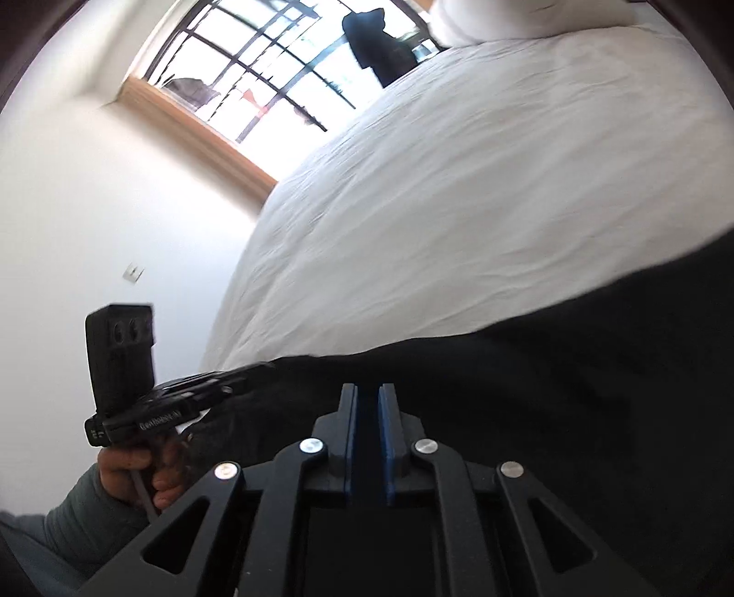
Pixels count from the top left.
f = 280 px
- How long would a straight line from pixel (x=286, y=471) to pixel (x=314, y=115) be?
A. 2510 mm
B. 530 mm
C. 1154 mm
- A. 2510 mm
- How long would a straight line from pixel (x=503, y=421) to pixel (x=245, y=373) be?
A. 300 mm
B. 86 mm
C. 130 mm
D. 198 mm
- D. 198 mm
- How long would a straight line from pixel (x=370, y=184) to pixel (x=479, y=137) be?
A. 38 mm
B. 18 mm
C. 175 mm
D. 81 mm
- C. 175 mm
